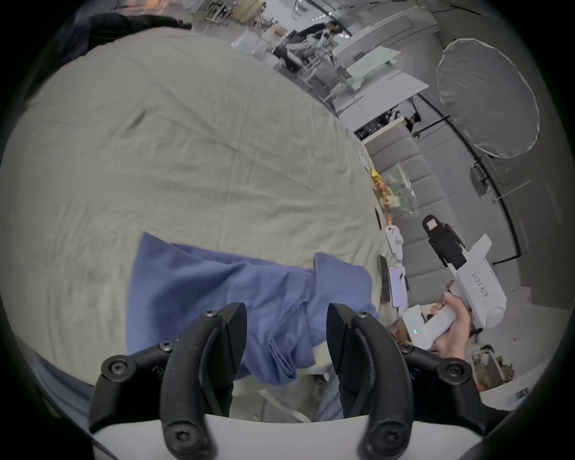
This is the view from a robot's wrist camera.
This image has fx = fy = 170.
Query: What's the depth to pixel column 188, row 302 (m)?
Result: about 0.154 m
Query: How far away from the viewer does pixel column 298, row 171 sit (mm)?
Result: about 382 mm
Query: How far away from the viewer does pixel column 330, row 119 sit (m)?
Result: about 0.781 m
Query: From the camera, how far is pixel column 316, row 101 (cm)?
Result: about 78.0 cm
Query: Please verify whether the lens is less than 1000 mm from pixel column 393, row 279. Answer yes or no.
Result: yes
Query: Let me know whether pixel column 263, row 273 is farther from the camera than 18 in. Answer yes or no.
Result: no
